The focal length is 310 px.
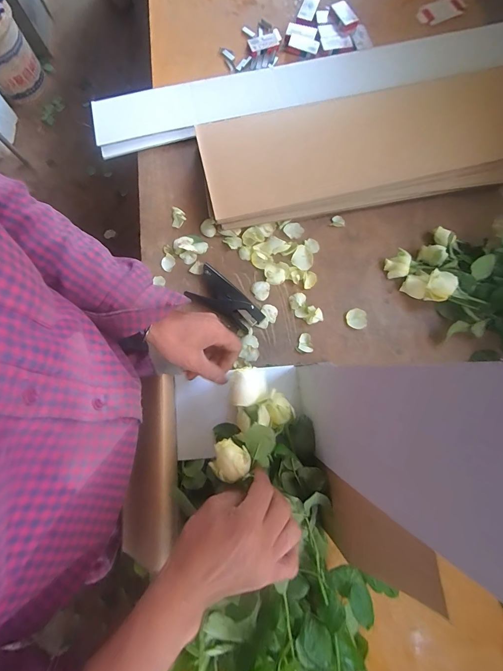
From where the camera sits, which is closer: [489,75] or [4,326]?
[4,326]

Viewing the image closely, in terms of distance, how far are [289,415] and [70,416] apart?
28.1 centimetres

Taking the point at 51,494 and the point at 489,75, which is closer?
the point at 51,494

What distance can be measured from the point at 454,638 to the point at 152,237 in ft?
2.655

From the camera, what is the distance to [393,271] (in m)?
0.602

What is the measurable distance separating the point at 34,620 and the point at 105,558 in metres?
0.090

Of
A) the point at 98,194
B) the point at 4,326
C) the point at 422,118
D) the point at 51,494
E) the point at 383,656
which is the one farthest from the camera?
the point at 98,194

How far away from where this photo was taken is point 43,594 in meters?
0.314

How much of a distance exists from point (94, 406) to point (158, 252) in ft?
1.273

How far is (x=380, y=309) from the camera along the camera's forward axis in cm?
61.4

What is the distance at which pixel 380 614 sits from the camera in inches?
20.84

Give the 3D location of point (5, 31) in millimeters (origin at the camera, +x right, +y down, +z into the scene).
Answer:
(-985, -1215, 1040)

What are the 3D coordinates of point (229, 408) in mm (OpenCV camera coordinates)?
(-35, 99, 466)

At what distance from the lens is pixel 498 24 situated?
2.223 feet

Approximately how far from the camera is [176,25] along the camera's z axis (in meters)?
0.644

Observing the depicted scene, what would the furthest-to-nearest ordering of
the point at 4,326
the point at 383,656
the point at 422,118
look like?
the point at 422,118 > the point at 383,656 > the point at 4,326

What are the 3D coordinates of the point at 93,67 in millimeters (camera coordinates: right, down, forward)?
(-790, -1339, 1355)

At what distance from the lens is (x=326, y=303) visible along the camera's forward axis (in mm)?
602

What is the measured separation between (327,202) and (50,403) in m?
0.550

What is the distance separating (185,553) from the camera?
0.317 m

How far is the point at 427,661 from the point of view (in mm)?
543

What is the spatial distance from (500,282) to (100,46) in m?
1.982
